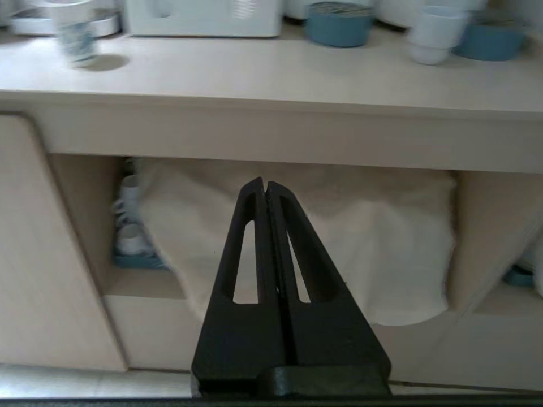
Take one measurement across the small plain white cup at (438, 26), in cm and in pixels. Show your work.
Actual span: about 7.3 cm
Opposite edges: (414, 24), (463, 29)
Span in pixels = sqrt((463 - 414)^2 + (29 - 24)^2) = 49 px
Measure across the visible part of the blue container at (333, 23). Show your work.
Actual span: about 11.1 cm
Opposite edges: (307, 20), (370, 29)
Span in pixels = sqrt((370 - 307)^2 + (29 - 20)^2) = 64 px
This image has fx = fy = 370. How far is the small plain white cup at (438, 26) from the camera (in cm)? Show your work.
Depth = focal length * actual span / span in pixels = 370 * 7.3 / 49 = 55.1 cm
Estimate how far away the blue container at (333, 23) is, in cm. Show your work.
Depth = focal length * actual span / span in pixels = 370 * 11.1 / 64 = 64.2 cm
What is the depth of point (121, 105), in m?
0.503
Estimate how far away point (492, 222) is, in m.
0.708
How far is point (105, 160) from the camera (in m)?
0.798
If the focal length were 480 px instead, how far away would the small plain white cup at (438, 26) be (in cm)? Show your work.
Depth = focal length * actual span / span in pixels = 480 * 7.3 / 49 = 71.5 cm
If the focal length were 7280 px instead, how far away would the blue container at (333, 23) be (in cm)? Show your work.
Depth = focal length * actual span / span in pixels = 7280 * 11.1 / 64 = 1262.6 cm
